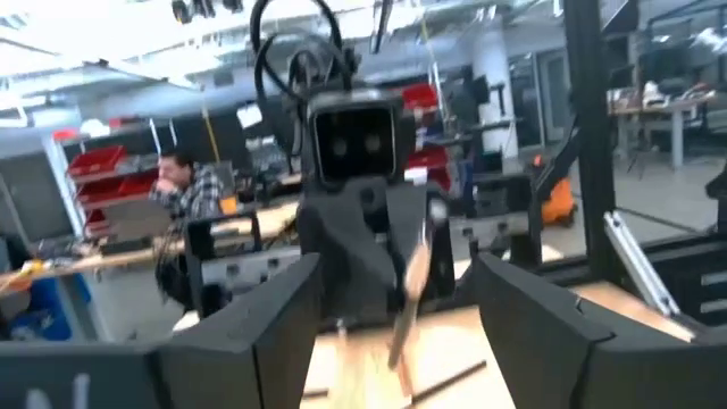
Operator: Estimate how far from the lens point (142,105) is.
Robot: 429.6cm
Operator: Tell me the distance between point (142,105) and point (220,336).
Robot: 512.5cm
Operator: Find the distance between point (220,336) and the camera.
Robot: 6.0cm
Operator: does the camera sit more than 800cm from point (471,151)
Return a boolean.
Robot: False
